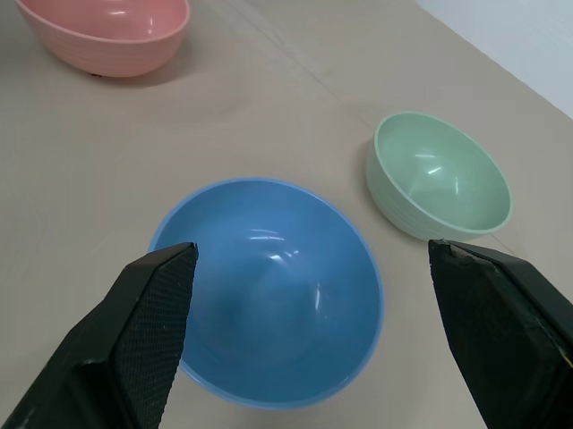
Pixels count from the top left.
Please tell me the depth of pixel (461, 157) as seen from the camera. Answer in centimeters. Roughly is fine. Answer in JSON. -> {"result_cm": 35}
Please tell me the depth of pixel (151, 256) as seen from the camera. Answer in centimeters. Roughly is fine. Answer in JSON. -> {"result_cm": 9}
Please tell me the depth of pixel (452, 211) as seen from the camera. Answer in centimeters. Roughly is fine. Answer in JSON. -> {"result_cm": 33}
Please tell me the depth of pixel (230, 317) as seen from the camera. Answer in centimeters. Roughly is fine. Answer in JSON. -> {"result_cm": 22}
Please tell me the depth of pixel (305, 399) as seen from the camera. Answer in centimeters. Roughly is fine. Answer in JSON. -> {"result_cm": 16}
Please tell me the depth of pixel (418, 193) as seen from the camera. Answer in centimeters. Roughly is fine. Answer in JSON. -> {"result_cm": 33}
